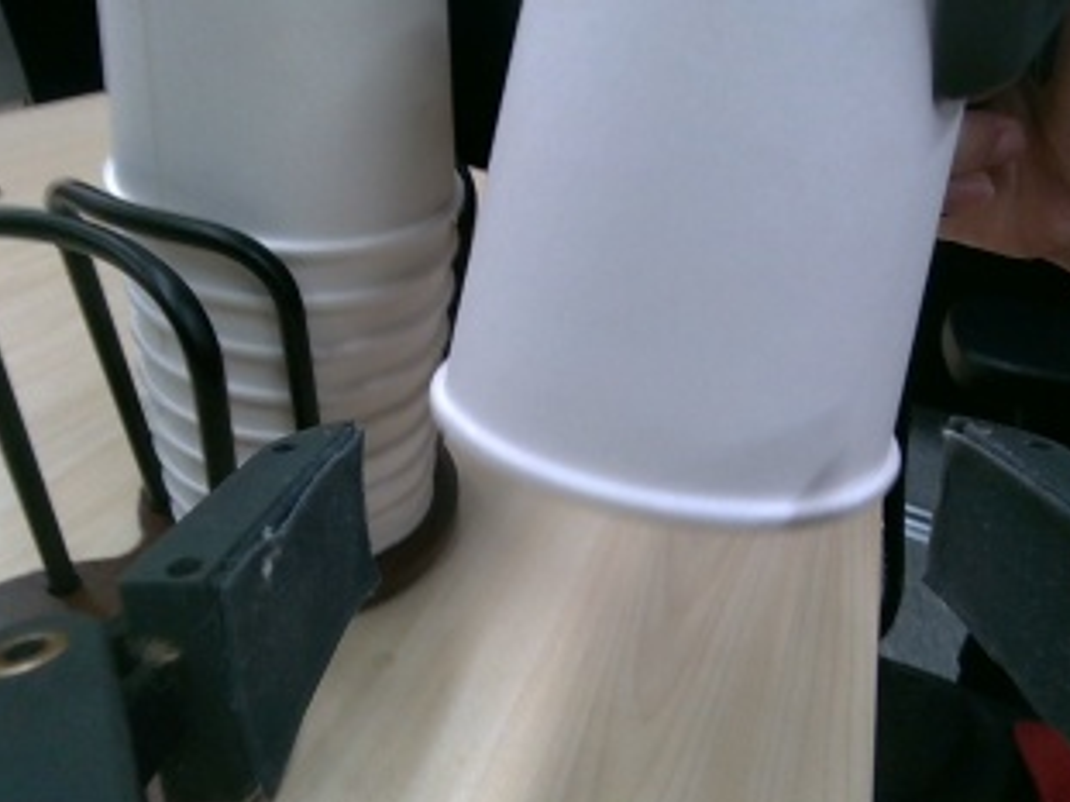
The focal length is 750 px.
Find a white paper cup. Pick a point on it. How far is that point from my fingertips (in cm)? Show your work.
Where the fingertips would meet: pixel (642, 463), depth: about 11.4 cm
White paper cup: pixel (672, 373), depth: about 10.0 cm
Ahead = object depth - fingertip depth = 10.0 - 11.4 = -1.4 cm
Right of the fingertips: about 0.3 cm
Down from the fingertips: about -1.3 cm
Straight-line distance = sqrt(ahead^2 + right^2 + down^2) = sqrt((-1.4)^2 + 0.3^2 + (-1.3)^2) = 1.9 cm
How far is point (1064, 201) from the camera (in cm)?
20.4
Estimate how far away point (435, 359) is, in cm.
22.7
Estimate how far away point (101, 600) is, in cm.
21.5
